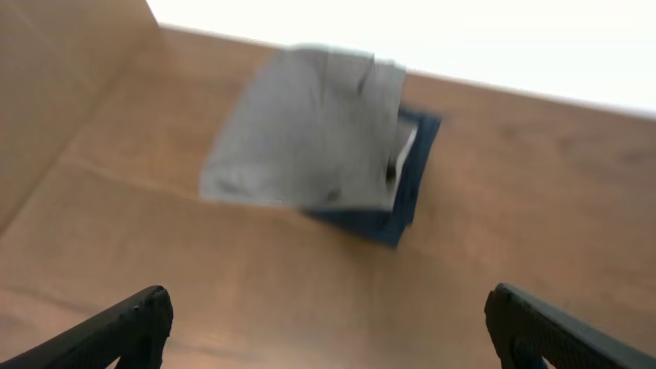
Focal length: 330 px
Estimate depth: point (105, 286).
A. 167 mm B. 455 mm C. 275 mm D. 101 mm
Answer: B. 455 mm
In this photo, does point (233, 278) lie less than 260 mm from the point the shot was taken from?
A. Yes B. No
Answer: B. No
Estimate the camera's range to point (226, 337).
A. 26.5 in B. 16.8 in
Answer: B. 16.8 in
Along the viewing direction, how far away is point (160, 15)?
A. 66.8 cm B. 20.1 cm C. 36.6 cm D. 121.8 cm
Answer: A. 66.8 cm
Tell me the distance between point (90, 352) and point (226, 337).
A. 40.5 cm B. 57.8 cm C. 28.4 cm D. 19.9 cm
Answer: A. 40.5 cm
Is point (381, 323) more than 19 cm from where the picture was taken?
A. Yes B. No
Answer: A. Yes
